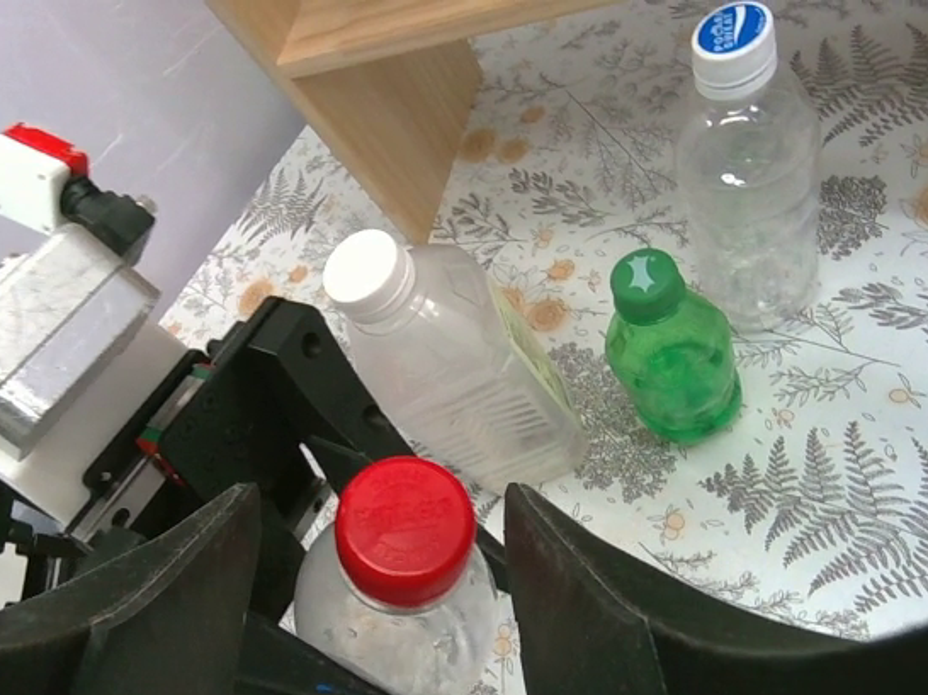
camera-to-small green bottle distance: 32 cm
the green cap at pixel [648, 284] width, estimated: 3 cm
